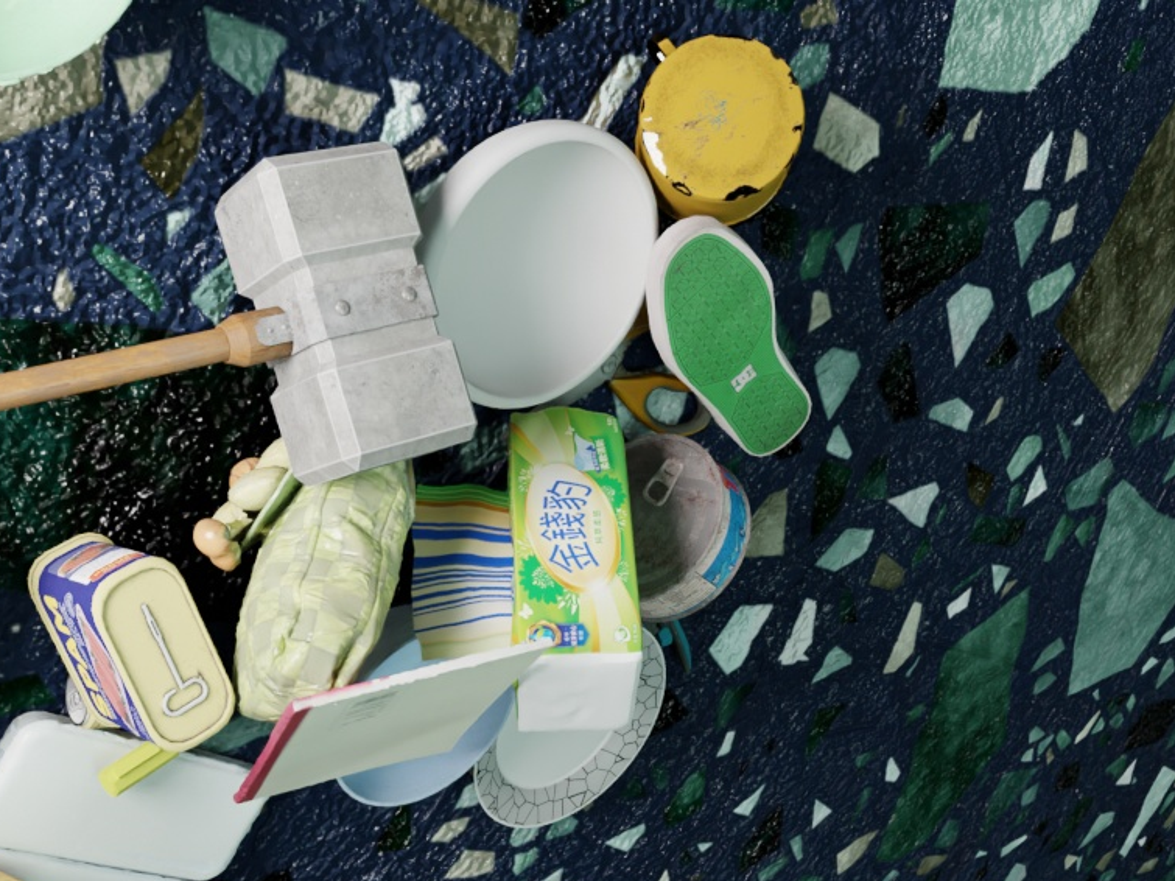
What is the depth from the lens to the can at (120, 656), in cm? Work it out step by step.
Opposite edges: (84, 533), (185, 751)
Physical size parallel to the image plane ~ 13.5 cm
Size in pixels = sqrt((185 - 84)**2 + (751 - 533)**2) = 240 px
Focal length ~ 1430 px
Distance from the camera = focal length * physical size / size in pixels = 1430 * 13.5 / 240 = 80.4 cm
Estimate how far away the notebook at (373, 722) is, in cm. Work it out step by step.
Opposite edges: (236, 800), (546, 641)
Physical size parallel to the image plane ~ 20.7 cm
Size in pixels = sqrt((546 - 236)**2 + (800 - 641)**2) = 348 px
Distance from the camera = focal length * physical size / size in pixels = 1430 * 20.7 / 348 = 85.1 cm
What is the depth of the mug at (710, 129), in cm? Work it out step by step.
Opposite edges: (726, 37), (726, 225)
Physical size parallel to the image plane ~ 11.5 cm
Size in pixels = 225 - 37 = 188 px
Distance from the camera = focal length * physical size / size in pixels = 1430 * 11.5 / 188 = 87.5 cm
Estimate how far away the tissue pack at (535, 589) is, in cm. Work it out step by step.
Opposite edges: (527, 412), (529, 733)
Physical size parallel to the image plane ~ 20.9 cm
Size in pixels = sqrt((529 - 527)**2 + (733 - 412)**2) = 321 px
Distance from the camera = focal length * physical size / size in pixels = 1430 * 20.9 / 321 = 93.1 cm
